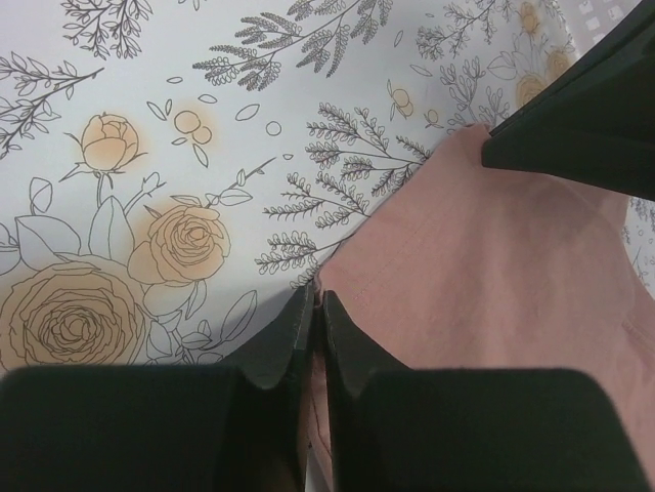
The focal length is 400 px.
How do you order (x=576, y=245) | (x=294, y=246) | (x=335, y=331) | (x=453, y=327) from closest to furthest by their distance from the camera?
(x=335, y=331) < (x=294, y=246) < (x=453, y=327) < (x=576, y=245)

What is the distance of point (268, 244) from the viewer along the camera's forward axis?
0.149m

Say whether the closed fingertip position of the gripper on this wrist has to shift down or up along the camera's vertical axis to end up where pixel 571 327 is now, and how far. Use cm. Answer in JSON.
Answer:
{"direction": "down", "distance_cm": 2.5}

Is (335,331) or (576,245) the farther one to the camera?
(576,245)

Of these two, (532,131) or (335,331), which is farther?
(532,131)

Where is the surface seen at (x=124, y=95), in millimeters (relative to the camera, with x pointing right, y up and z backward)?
(-63, 50, -129)

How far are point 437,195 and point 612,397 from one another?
0.162m

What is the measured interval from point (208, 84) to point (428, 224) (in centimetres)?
10.8

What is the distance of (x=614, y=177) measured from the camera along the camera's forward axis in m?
0.165

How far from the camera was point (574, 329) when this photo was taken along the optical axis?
8.66 inches

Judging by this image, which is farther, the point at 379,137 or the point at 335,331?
the point at 379,137

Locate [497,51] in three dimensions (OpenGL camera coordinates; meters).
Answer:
(0.101, 0.112, -0.226)

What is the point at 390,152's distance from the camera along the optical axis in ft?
0.593

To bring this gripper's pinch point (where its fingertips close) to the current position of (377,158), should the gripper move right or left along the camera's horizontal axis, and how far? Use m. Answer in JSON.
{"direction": "right", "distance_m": 0.027}

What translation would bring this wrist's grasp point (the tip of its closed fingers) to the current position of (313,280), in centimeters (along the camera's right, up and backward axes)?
(-0.1, 0.6, -0.6)

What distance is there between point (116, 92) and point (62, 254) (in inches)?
2.12

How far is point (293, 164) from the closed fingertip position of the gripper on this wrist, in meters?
0.052

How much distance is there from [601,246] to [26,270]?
11.12 inches

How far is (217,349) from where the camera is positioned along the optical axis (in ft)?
0.447

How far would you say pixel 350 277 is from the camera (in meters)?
0.161

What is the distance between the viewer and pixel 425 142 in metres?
0.192

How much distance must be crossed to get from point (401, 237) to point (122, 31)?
128 millimetres

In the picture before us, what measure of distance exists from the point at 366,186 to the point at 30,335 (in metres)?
0.130

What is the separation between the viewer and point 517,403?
0.032 m

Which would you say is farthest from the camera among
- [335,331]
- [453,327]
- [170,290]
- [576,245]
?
[576,245]

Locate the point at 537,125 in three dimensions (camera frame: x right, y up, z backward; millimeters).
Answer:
(91, 52, -166)

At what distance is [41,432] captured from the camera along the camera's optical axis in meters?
0.031
